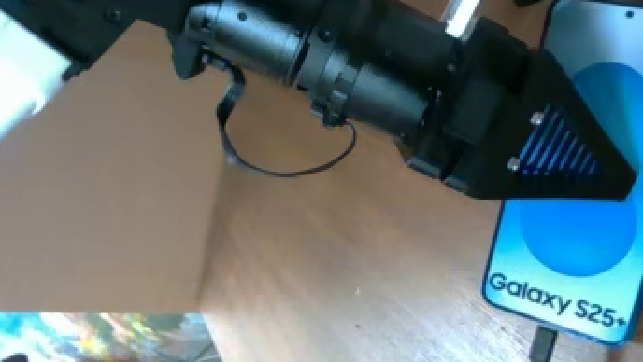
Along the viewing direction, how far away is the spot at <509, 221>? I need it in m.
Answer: approximately 0.295 m
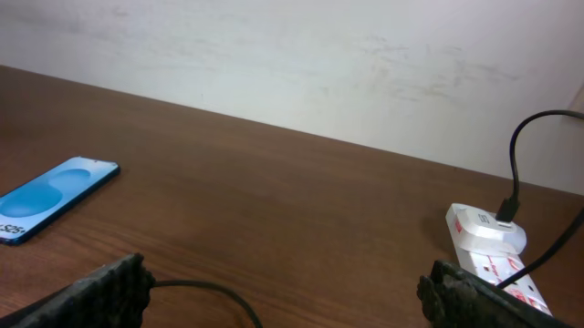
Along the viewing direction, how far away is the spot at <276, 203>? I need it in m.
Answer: approximately 0.407 m
